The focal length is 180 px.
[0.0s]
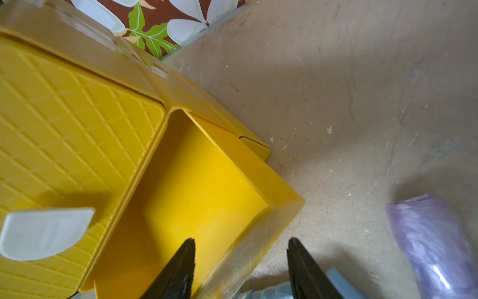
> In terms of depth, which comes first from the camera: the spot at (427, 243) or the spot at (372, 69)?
the spot at (427, 243)
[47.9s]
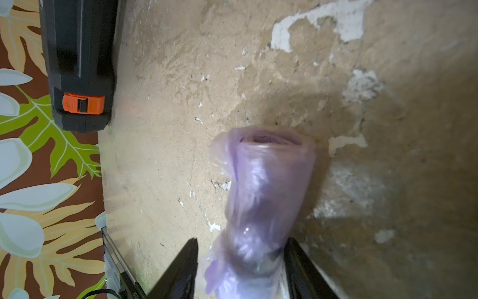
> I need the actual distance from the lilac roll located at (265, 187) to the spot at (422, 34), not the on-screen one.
77 mm
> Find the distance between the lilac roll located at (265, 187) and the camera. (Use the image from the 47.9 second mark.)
78 mm
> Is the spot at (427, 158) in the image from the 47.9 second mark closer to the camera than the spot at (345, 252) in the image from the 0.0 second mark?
yep
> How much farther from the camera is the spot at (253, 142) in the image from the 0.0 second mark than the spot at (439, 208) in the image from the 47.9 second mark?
141 mm
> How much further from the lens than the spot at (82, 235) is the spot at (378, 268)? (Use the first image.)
38 mm
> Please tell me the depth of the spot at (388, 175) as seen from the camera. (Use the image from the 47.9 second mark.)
70 mm
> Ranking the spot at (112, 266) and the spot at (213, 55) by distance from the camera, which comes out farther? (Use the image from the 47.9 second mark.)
the spot at (112, 266)
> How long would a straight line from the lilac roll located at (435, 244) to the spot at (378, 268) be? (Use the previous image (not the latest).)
56 mm
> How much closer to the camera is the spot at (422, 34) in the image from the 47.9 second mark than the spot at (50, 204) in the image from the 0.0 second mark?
45 mm
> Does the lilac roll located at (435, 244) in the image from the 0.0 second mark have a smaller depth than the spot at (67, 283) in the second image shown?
yep
